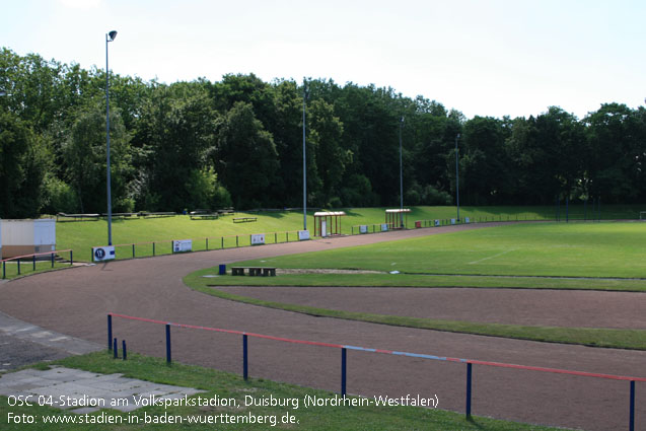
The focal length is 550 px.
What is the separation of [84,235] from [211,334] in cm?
3266

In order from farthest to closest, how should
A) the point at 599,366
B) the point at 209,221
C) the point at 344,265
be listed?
1. the point at 209,221
2. the point at 344,265
3. the point at 599,366

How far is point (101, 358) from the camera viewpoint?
12.8m

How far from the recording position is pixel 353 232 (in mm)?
68500

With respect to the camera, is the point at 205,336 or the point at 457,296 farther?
the point at 457,296

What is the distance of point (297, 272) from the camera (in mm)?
31719

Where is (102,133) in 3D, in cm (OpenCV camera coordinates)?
(-2088, -779, 5262)

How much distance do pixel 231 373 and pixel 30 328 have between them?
347 inches

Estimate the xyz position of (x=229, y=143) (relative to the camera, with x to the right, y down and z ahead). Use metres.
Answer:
(-13.33, -10.29, 79.25)

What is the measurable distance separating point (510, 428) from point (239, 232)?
51.8 metres

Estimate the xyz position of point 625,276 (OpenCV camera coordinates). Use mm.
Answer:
(13943, 2807, 25594)

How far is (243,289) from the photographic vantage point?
80.5ft

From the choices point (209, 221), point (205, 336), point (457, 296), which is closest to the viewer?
point (205, 336)

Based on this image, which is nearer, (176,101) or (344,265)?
(344,265)

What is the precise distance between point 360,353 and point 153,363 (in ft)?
15.8

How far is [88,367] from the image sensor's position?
464 inches

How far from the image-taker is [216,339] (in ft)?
49.5

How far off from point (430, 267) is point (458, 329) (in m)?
15.6

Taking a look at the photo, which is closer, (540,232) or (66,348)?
(66,348)

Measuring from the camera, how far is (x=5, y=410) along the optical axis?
882cm

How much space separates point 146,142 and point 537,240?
166 feet

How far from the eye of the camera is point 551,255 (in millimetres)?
36906

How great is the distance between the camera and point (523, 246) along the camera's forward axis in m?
43.8
